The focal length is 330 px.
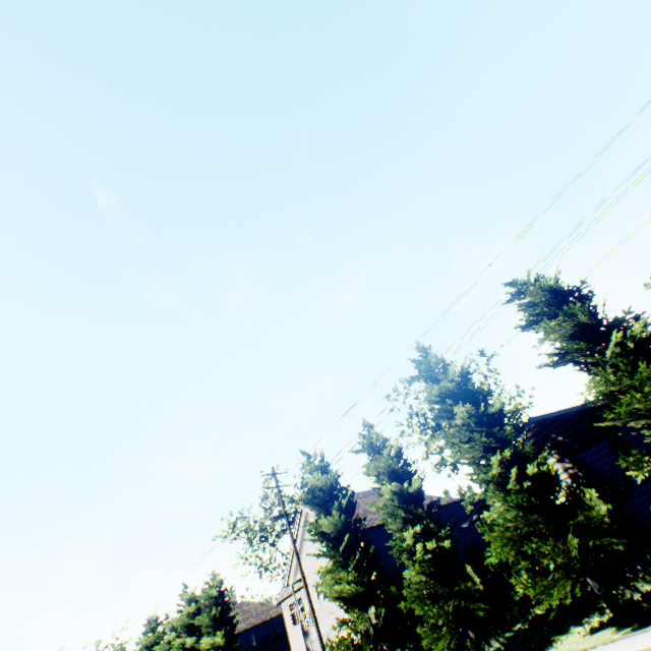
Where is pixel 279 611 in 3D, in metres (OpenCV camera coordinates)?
(-8.24, 50.97, 57.94)

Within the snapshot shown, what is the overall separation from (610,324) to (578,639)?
1070cm

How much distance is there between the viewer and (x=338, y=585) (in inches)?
646

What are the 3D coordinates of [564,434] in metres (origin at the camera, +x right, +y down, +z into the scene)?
(11.14, 5.11, 15.20)

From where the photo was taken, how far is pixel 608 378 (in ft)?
34.5

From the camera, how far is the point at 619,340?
11.2 metres

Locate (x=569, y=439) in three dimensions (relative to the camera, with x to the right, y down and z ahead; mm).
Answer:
(11250, 5284, 15031)

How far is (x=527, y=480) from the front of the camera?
1187 centimetres

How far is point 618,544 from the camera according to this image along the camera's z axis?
10.6 metres

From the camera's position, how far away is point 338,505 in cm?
1991

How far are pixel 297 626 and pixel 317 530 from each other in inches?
950

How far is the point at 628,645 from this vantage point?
8664mm

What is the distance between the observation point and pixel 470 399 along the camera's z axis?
584 inches

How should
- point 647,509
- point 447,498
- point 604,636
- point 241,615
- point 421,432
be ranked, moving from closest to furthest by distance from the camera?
point 604,636 < point 647,509 < point 447,498 < point 421,432 < point 241,615

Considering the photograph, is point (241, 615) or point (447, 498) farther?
point (241, 615)

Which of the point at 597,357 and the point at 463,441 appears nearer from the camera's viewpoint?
the point at 597,357

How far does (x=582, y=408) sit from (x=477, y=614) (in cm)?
945

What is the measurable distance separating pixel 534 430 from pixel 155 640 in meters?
45.8

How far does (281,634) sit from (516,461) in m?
65.2

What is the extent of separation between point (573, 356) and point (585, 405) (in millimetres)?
4216

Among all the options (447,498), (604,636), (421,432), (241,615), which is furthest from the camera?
(241,615)

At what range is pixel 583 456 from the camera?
1455 cm
